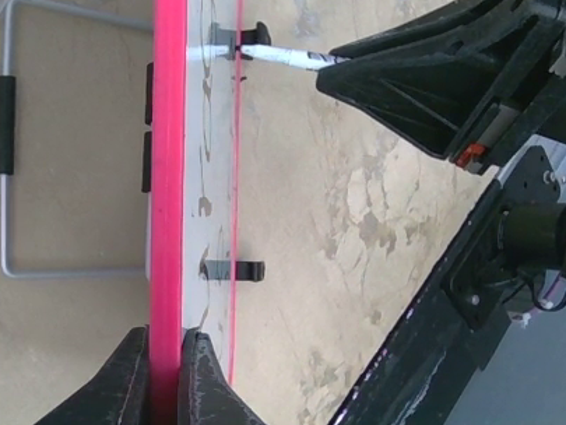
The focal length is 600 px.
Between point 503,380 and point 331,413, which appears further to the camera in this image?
point 503,380

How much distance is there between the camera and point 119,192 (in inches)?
14.09

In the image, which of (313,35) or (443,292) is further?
(443,292)

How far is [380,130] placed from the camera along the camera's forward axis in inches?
20.20

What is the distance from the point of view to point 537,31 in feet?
0.85

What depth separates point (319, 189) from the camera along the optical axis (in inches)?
18.49

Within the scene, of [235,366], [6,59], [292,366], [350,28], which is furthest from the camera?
[350,28]

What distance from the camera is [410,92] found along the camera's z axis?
321 mm

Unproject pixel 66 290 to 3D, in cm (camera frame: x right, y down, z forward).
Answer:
(-12.7, 4.5, 33.6)

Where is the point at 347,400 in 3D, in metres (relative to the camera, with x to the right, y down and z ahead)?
(0.051, 0.155, 0.498)

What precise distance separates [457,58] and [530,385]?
493 mm

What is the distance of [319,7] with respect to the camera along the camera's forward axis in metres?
0.47

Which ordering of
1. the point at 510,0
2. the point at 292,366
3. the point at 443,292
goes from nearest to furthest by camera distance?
the point at 510,0 < the point at 292,366 < the point at 443,292

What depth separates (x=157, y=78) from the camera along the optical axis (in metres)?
0.11

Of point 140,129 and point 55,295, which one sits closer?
point 55,295

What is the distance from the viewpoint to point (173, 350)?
112 mm

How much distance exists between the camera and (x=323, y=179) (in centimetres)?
47.3

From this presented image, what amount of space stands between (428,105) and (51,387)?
26.0 cm

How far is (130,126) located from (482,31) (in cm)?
20.0

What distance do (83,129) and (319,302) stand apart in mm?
228

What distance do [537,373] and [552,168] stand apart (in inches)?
8.73

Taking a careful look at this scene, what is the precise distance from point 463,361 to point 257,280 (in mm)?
271

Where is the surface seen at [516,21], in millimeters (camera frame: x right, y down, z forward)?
(92, -76, 260)
